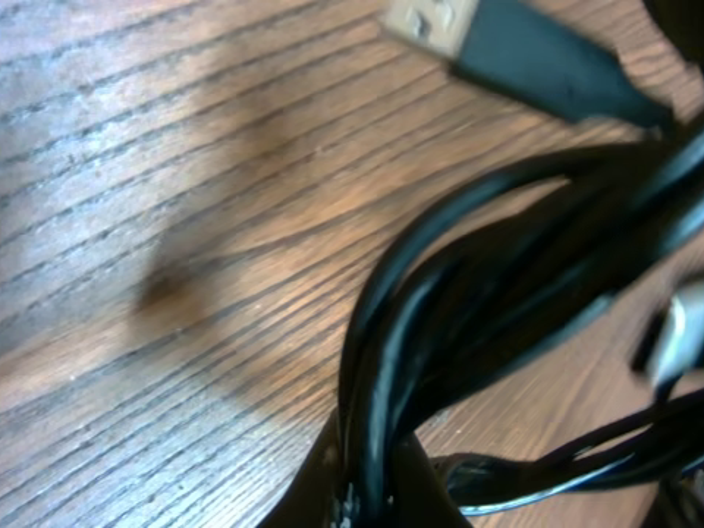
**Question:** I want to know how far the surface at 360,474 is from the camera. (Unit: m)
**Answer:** roughly 0.074 meters

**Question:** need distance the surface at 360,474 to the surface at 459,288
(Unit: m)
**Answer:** roughly 0.036 meters

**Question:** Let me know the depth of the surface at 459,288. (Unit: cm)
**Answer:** roughly 8.6 centimeters

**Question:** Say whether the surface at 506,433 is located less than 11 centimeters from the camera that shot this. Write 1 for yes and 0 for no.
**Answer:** 0

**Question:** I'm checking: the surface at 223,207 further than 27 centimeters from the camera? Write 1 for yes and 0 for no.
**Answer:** 0

